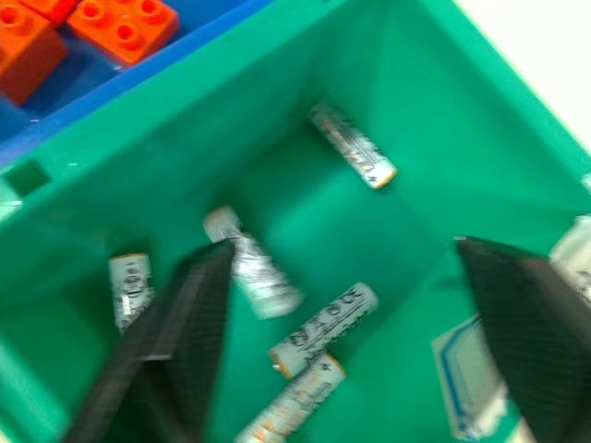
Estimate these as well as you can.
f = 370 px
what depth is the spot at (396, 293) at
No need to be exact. approx. 18 cm
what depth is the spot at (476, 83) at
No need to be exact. approx. 11 cm
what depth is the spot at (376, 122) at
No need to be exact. approx. 17 cm
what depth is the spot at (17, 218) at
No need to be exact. approx. 8 cm
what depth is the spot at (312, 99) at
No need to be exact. approx. 17 cm
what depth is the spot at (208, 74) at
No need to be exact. approx. 9 cm
